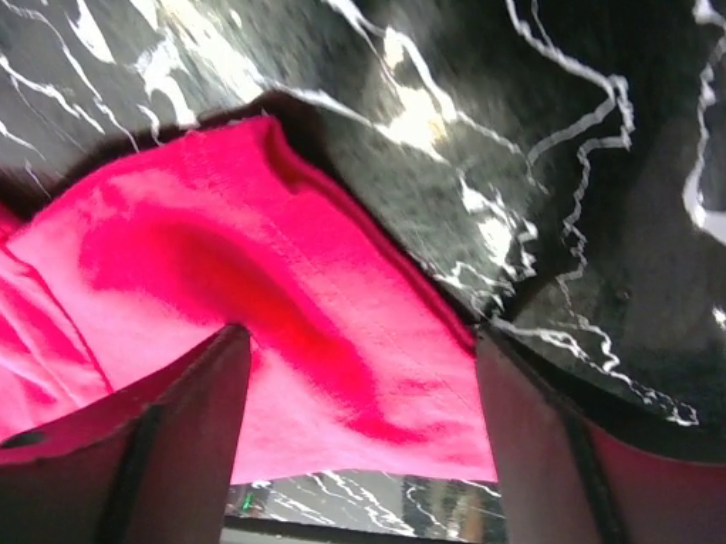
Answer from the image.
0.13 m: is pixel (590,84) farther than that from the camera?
Nope
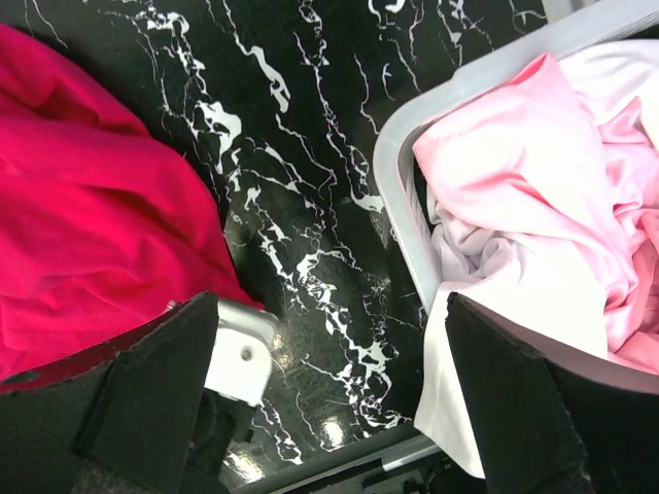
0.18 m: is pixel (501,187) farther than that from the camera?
Yep
